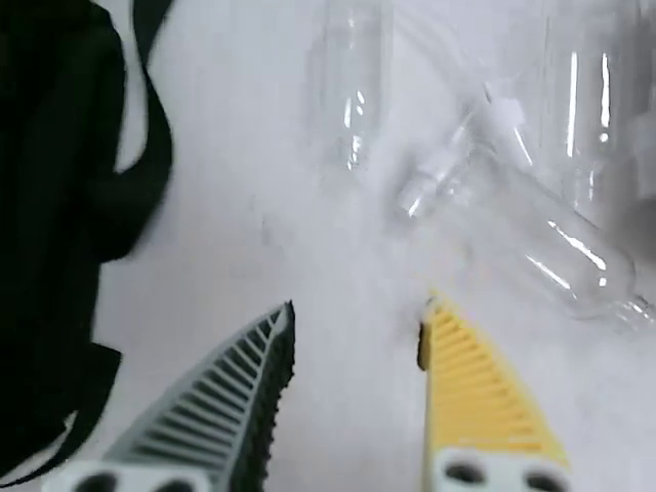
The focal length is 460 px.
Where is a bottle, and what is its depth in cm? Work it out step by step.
Position in the image: (523, 228)
Edge pixels: (517, 273), (561, 200)
Apparent size = √((561 - 517)² + (273 - 200)²) = 85 px
Physical size ≈ 4.5 cm
Distance from the camera = focal length · physical size / apparent size = 460 · 4.5 / 85 = 24.4 cm
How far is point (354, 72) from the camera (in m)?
0.309
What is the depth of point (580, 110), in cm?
25.5
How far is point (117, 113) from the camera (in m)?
0.355
